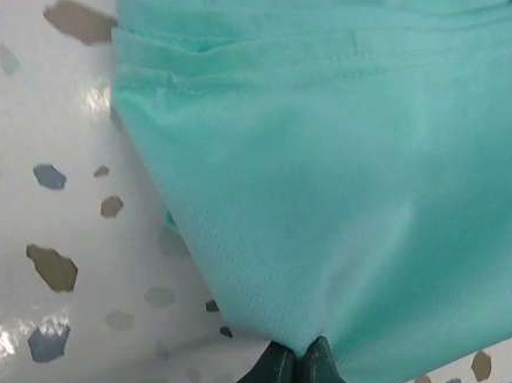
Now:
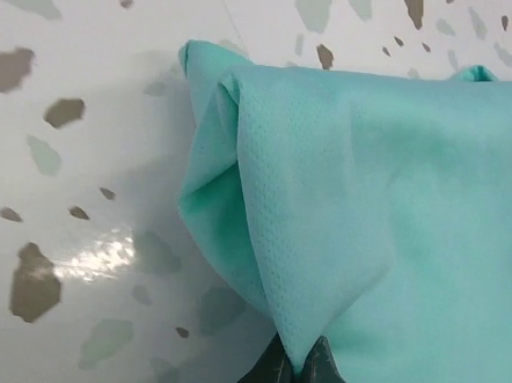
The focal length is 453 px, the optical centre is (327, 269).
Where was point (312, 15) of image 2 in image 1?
out of view
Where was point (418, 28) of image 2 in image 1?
out of view
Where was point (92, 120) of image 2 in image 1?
out of view
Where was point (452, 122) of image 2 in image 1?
out of view
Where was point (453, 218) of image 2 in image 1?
out of view
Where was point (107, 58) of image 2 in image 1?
out of view
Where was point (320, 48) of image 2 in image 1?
out of view
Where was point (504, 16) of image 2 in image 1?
out of view
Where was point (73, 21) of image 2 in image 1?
out of view
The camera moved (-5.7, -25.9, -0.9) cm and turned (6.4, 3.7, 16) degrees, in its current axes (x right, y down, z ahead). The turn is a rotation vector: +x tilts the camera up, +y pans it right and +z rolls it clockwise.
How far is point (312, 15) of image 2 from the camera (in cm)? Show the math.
Same point in image 1: out of view, so can't triangulate
Depth: about 20.9 cm
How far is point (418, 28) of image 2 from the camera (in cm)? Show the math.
Same point in image 1: out of view, so can't triangulate
Depth: about 24.4 cm
